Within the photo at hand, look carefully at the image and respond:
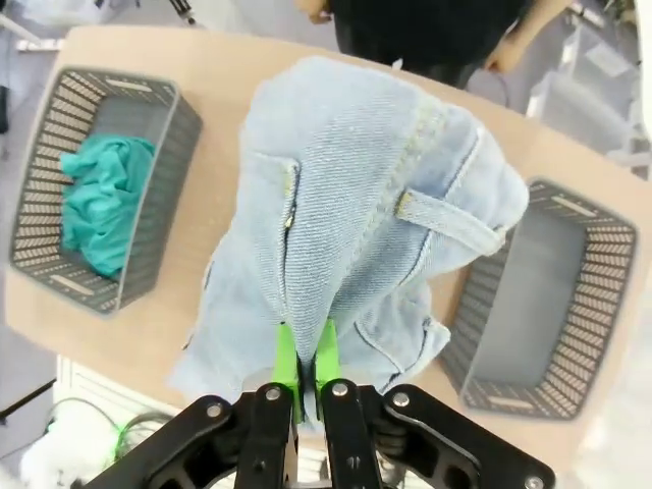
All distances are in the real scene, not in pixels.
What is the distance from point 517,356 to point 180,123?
60.1 centimetres

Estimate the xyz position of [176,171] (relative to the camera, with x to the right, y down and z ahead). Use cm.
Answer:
(-20.5, -11.1, 47.3)

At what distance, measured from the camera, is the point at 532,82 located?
4.445ft

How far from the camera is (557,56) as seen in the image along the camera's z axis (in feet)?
4.394

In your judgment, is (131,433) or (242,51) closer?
(242,51)

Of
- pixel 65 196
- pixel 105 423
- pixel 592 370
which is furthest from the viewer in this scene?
pixel 105 423

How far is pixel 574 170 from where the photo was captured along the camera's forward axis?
0.511 metres

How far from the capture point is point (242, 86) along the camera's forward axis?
504 mm

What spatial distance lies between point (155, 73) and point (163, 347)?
1.434 ft

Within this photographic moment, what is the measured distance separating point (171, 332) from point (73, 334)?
0.204m

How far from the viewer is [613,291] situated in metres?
0.423

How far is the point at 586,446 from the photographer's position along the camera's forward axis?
0.685 metres

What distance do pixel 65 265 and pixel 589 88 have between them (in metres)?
2.037

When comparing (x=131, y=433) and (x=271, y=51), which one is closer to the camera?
(x=271, y=51)

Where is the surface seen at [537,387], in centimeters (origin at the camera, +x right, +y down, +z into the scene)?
(35.8, 22.8, 53.0)

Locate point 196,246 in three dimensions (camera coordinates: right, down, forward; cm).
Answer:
(-19.1, -1.0, 52.2)

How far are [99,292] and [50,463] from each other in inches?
15.97

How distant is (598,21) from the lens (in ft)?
4.272

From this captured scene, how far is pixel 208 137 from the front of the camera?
0.510 metres

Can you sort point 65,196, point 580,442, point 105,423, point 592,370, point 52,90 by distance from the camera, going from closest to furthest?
point 52,90, point 592,370, point 65,196, point 580,442, point 105,423

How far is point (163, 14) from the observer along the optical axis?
130.9 centimetres

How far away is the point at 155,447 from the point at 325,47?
1526 mm
